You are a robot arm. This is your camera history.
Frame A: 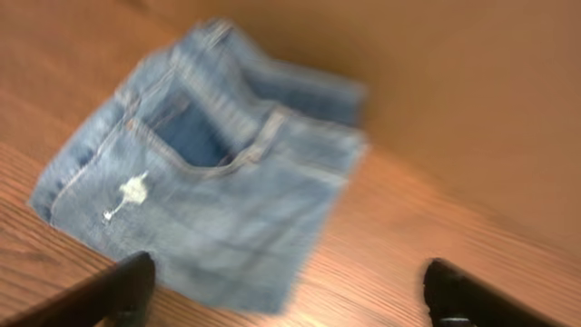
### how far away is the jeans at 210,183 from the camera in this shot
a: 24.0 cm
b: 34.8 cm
a: 24.0 cm

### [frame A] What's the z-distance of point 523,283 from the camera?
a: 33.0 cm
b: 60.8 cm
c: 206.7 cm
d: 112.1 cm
a: 33.0 cm

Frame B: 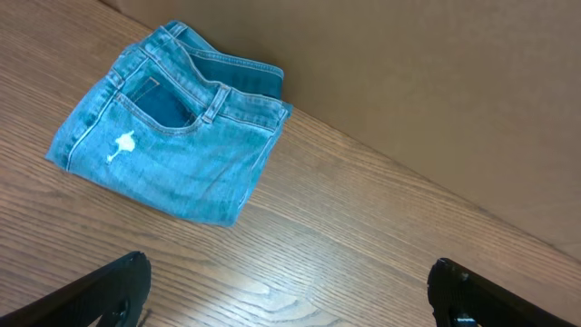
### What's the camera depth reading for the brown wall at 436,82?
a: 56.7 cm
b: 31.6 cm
b: 31.6 cm

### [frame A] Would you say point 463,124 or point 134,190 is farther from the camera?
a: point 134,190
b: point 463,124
b: point 463,124

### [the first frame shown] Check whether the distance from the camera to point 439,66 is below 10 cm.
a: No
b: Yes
a: No

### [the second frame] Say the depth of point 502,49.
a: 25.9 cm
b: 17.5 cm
a: 25.9 cm

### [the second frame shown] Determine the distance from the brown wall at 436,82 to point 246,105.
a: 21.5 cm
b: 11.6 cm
a: 21.5 cm

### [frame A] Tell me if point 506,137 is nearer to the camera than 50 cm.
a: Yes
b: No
a: Yes

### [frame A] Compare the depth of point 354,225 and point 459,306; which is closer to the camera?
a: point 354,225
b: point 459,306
b: point 459,306

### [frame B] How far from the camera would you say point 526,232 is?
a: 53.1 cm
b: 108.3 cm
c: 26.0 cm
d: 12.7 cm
a: 53.1 cm

